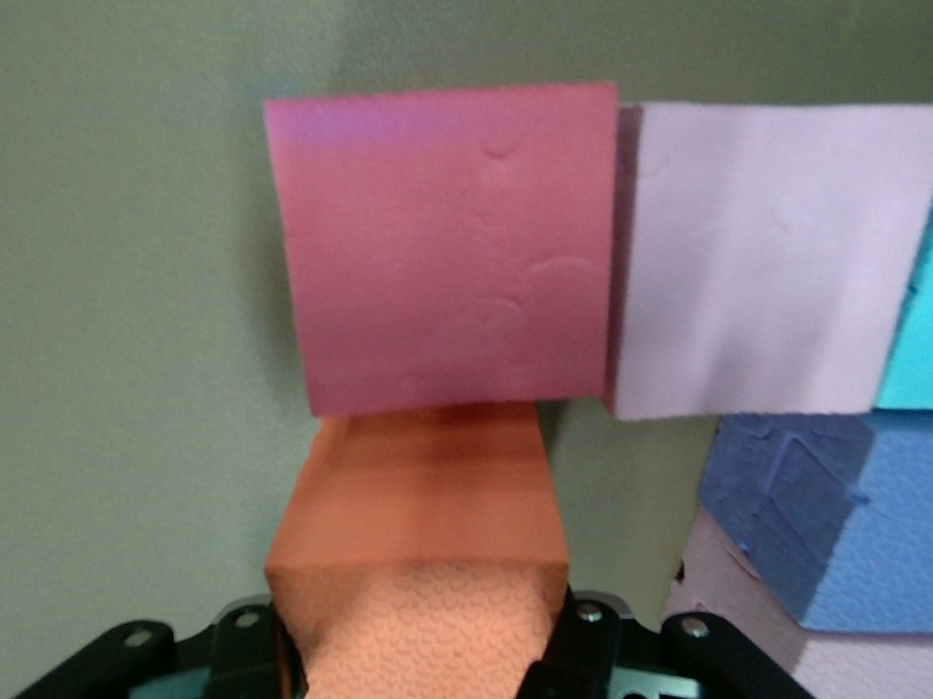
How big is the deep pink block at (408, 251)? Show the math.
True size ≈ 5.8 cm
Edges: (288, 258), (609, 241)
Size in the image = sqrt((609 - 288)^2 + (258 - 241)^2) = 321 px
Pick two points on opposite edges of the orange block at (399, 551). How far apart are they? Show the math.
True size ≈ 5.8 cm
Edges: (271, 551), (566, 551)
Size in the image = 566 - 271 = 295 px
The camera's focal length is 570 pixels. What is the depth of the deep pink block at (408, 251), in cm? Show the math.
Distance = focal length * true size / size in the image = 570 * 5.8 / 321 = 10.3 cm
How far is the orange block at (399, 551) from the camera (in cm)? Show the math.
Distance = focal length * true size / size in the image = 570 * 5.8 / 295 = 11.2 cm
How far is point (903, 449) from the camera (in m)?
0.13
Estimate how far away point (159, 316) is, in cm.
16.4
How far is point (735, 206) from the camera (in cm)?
10.4
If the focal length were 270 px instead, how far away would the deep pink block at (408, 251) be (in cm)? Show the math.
Distance = focal length * true size / size in the image = 270 * 5.8 / 321 = 4.9 cm
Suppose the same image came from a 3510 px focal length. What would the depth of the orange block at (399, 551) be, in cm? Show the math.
Distance = focal length * true size / size in the image = 3510 * 5.8 / 295 = 69.0 cm
